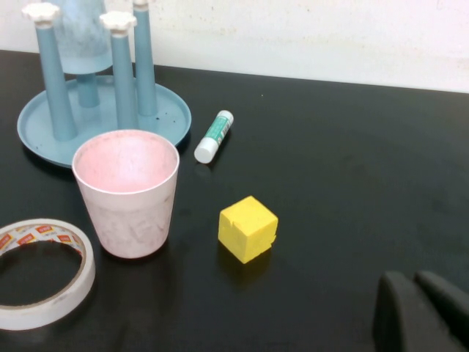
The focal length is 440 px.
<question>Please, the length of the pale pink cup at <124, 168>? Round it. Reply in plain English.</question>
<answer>The span of the pale pink cup at <124, 168> along its longest direction is 0.10 meters.</answer>
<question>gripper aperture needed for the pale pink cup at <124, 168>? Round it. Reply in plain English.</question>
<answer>Measured across, the pale pink cup at <124, 168> comes to 0.07 meters.</answer>
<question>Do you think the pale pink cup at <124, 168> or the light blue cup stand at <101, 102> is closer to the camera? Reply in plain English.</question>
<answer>When the pale pink cup at <124, 168> and the light blue cup stand at <101, 102> are compared by distance to the camera, the closer is the pale pink cup.</answer>
